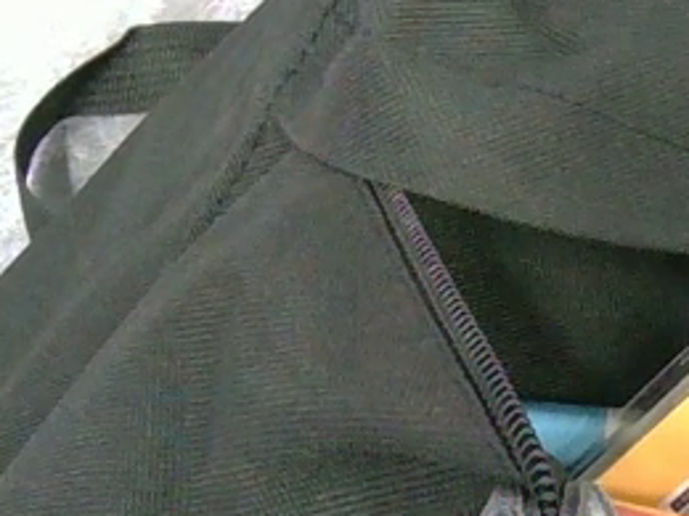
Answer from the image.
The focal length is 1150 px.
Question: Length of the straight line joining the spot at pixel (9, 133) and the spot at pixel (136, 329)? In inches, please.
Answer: ~7.0 inches

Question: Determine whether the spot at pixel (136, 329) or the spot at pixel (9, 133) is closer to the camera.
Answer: the spot at pixel (136, 329)

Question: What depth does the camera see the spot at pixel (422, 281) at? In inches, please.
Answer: ~8.0 inches

